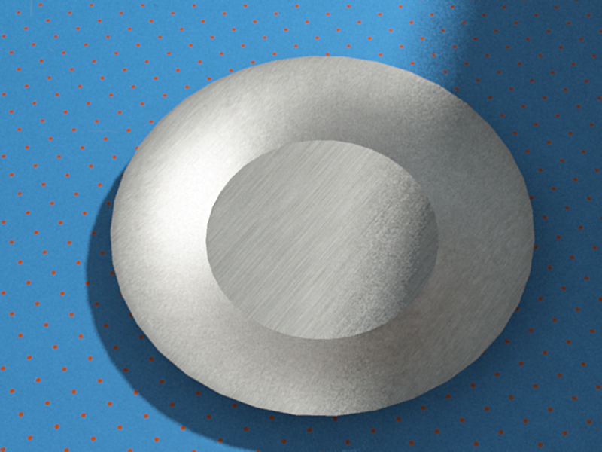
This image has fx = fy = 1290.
Distance of the plate seen at x=322, y=235 relative to the point at x=428, y=205, in inches? Number only.
1.7
Distance of the point at x=196, y=185 relative to the point at x=413, y=95, in inches? Number only.
3.8
Distance of the point at x=134, y=205 relative to the point at x=320, y=397, in inches? Number only.
4.2
Distance of the point at x=132, y=209 relative to the point at x=281, y=250, in inches? Number only.
2.3
Give me the range from the camera to the plate seen at x=322, y=235. Answer in inches. Number only.
19.6
